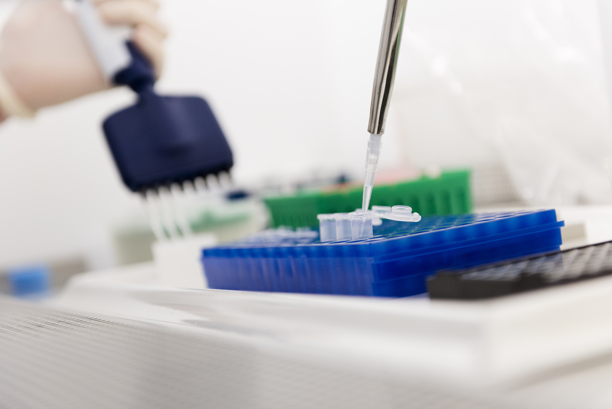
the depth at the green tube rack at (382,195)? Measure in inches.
19.3 in
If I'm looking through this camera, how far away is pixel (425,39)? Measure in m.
0.640 m
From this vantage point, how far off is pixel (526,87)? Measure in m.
0.577 m
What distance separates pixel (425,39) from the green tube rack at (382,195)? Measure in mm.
188 mm
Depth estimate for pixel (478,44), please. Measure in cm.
62.0 cm
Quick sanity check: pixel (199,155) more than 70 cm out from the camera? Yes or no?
No
